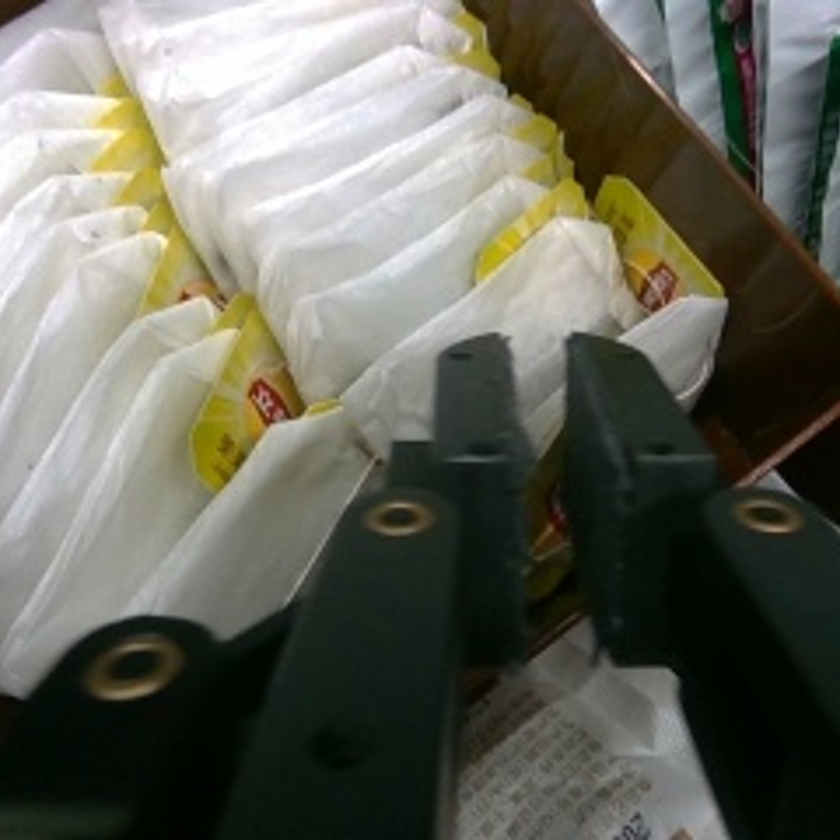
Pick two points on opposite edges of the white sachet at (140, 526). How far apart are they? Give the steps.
True size ≈ 1.3 cm
Opposite edges: (85, 495), (174, 545)
Size in the image = √((174 − 85)² + (545 − 495)²) = 102 px
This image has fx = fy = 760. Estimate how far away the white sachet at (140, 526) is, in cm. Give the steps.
Depth = focal length × true size ÷ size in the image = 760 × 1.3 ÷ 102 = 9.7 cm
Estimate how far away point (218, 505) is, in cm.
10.6
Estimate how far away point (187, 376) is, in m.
0.111
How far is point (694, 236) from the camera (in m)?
0.122
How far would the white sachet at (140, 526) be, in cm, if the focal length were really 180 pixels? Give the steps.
Depth = focal length × true size ÷ size in the image = 180 × 1.3 ÷ 102 = 2.3 cm
